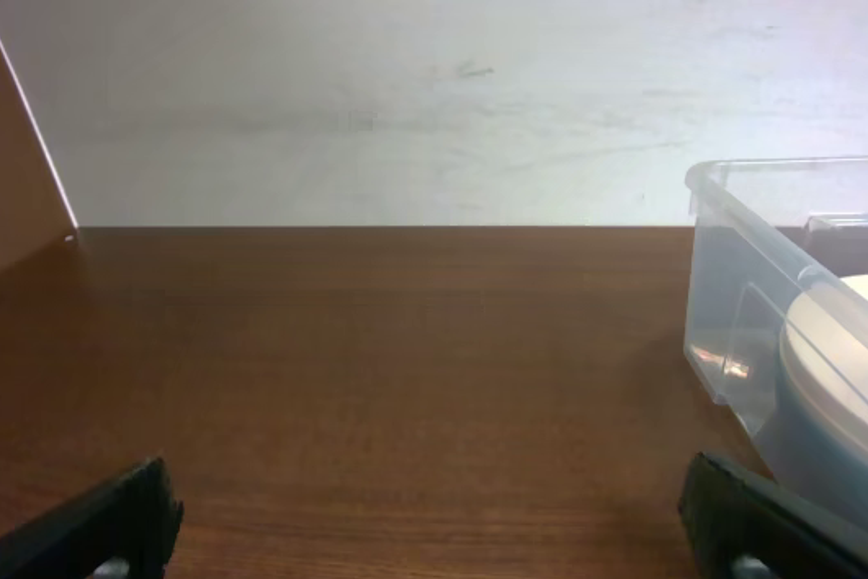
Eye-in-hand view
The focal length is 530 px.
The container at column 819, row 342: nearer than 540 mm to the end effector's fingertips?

Yes.

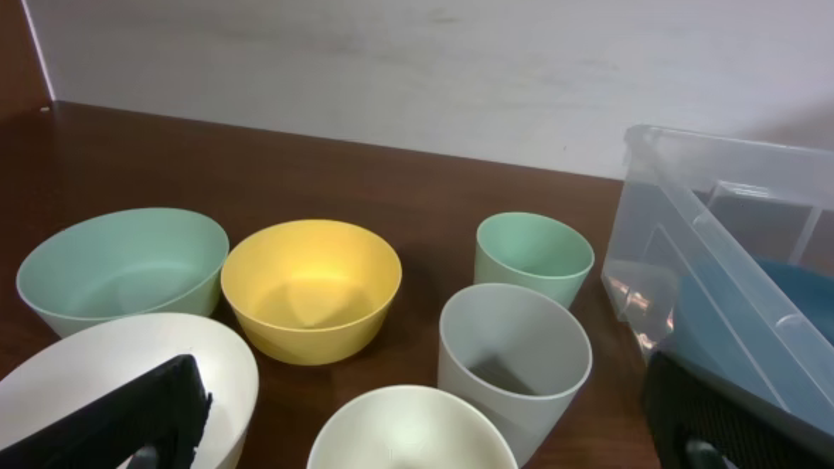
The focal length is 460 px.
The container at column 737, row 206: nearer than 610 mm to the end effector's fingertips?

Yes.

